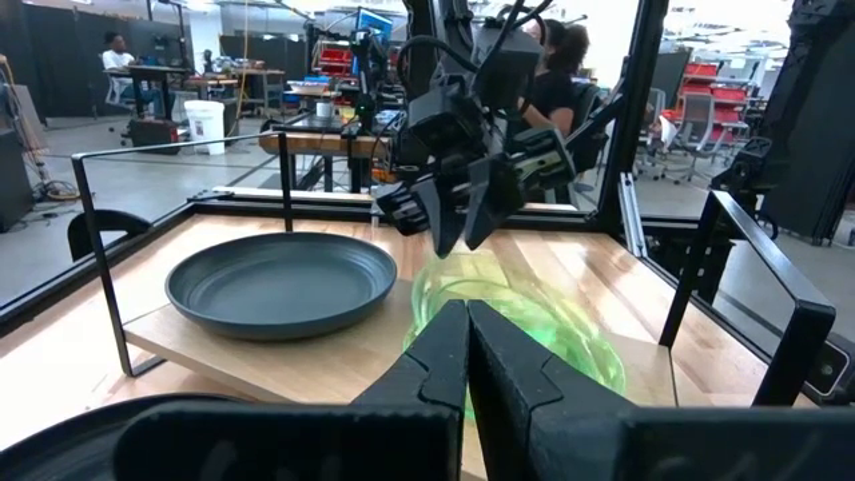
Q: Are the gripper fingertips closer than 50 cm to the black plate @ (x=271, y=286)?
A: Yes.
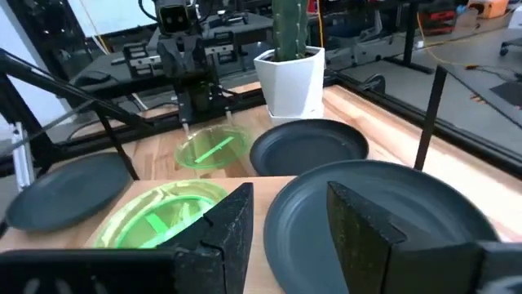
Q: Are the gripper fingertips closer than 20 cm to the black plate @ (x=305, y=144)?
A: No.
